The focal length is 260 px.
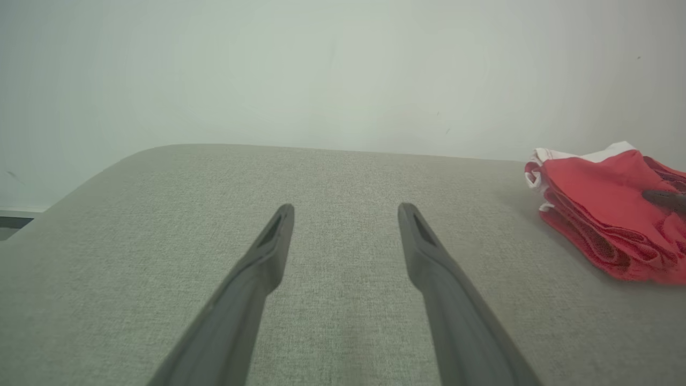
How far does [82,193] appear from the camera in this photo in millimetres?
298

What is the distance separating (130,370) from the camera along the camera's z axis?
0.145m

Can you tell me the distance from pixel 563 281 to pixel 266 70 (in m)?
0.551

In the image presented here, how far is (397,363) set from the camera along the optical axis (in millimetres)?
159

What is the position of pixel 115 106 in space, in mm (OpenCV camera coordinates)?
(-481, -206, 525)

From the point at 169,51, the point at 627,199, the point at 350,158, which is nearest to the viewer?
the point at 627,199

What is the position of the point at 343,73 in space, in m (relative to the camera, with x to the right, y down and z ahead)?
(-0.001, -0.258, 0.510)

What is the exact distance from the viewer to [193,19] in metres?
0.452

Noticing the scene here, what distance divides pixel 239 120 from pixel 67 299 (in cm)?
45.0

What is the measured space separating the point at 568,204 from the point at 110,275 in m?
0.398

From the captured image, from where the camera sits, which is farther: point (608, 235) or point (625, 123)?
point (625, 123)

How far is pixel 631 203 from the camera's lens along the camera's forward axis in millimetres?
238

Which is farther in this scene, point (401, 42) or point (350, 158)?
point (401, 42)

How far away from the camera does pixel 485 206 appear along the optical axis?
0.964 feet

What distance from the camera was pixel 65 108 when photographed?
0.523m

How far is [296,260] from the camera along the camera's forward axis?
0.215m

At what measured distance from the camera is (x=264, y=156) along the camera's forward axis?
384mm

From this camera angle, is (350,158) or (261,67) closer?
(350,158)

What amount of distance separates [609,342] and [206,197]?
0.373m

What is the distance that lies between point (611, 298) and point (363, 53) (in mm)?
501

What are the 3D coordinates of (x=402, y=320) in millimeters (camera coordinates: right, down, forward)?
(41, 81, 180)

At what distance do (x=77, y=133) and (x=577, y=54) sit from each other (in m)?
1.084

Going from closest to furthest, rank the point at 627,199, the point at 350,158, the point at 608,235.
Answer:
the point at 608,235
the point at 627,199
the point at 350,158
